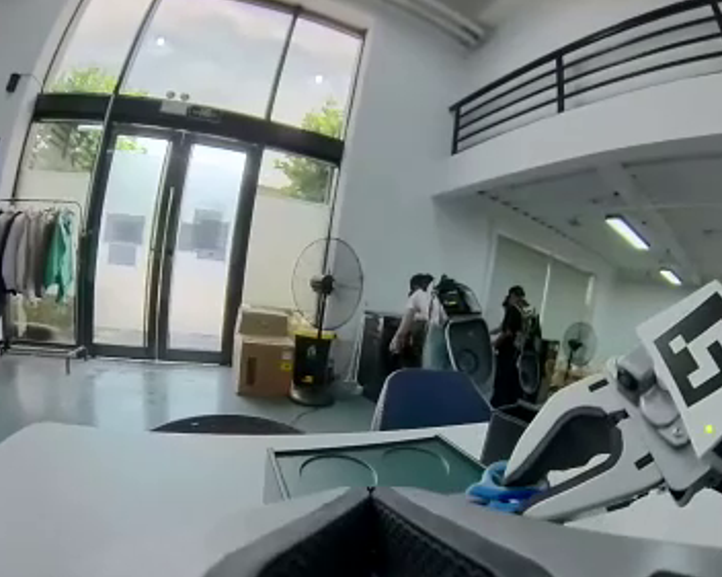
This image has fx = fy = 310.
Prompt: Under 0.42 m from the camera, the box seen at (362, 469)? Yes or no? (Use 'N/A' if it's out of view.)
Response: yes

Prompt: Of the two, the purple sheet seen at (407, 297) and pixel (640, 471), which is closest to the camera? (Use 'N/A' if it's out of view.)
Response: N/A

